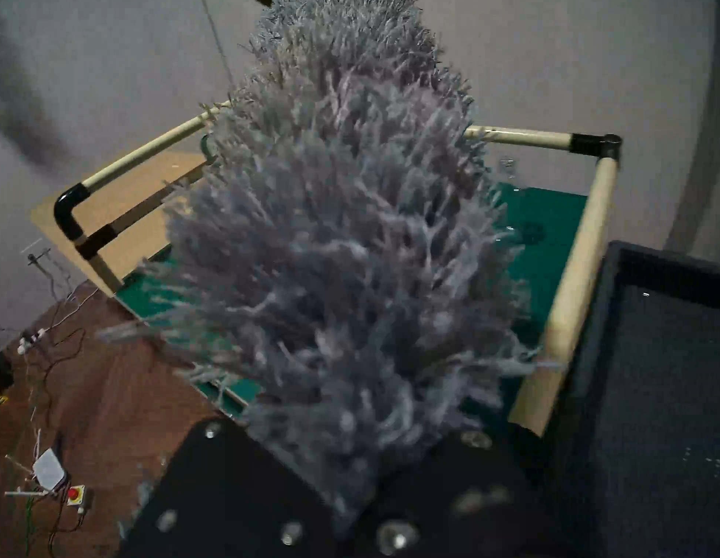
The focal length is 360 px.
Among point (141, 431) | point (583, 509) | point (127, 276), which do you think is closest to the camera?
point (583, 509)

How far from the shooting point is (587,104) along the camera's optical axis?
47.30 inches

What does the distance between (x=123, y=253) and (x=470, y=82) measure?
153.8 centimetres

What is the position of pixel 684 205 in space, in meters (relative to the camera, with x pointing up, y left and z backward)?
(0.276, -1.277, -1.228)

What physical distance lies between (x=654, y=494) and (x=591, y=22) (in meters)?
1.382

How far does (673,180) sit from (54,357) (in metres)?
3.034

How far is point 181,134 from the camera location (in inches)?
27.95

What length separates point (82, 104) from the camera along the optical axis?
1.933 metres

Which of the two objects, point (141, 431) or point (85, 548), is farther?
point (141, 431)

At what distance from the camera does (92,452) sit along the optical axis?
1.266m

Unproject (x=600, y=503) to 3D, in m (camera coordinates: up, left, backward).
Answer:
(-0.187, -0.200, -0.265)

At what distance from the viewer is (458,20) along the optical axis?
1374mm

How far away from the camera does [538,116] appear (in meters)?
1.462

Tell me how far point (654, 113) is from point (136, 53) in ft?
9.577

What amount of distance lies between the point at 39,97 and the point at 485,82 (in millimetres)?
2504

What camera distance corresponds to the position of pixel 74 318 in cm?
197.2

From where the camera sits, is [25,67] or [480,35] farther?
[25,67]

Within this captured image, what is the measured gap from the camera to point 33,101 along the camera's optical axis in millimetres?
1687

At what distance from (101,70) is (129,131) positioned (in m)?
0.440

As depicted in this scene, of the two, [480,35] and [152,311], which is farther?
[480,35]

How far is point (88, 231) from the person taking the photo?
99.8 cm

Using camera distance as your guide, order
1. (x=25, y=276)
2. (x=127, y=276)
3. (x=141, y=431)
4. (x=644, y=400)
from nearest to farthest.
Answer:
(x=644, y=400) → (x=127, y=276) → (x=141, y=431) → (x=25, y=276)

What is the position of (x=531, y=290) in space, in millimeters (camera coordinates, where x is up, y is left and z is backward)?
(-17, -239, -493)
